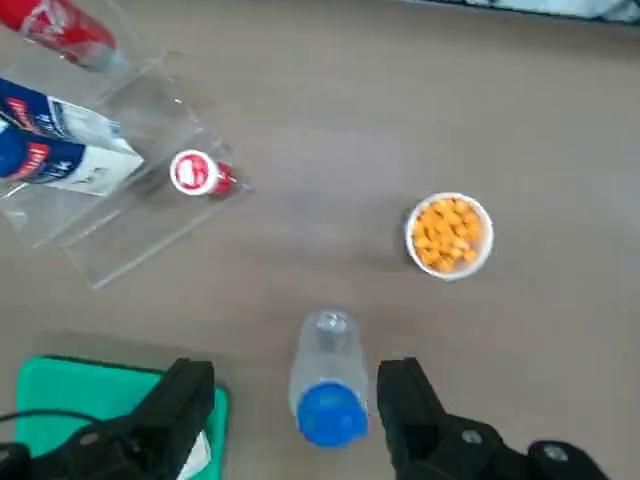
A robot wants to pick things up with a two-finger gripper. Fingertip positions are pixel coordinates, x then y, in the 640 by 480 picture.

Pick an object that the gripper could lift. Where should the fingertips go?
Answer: [[198, 202], [206, 146]]

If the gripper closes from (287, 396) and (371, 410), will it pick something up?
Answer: Yes

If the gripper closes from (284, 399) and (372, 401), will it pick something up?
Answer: Yes

